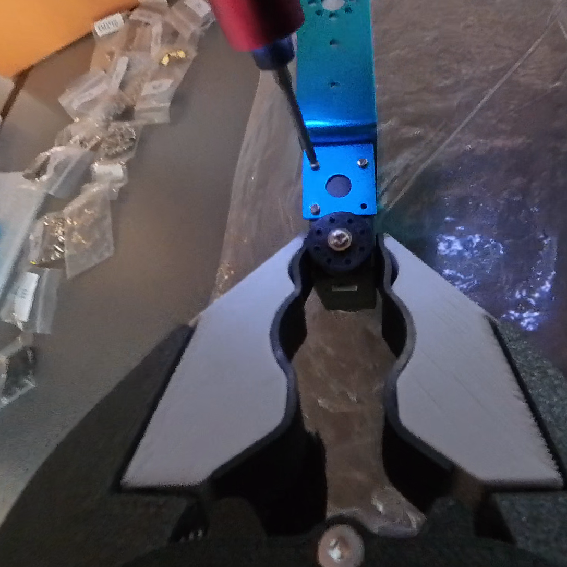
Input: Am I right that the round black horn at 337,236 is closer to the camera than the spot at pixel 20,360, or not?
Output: yes
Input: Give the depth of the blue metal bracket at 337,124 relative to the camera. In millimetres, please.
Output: 132 mm
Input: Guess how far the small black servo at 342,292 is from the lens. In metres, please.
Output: 0.135 m
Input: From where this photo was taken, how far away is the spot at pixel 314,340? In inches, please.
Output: 6.9 in
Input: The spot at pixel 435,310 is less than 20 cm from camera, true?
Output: yes
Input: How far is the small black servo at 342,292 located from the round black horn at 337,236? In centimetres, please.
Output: 2.0 cm
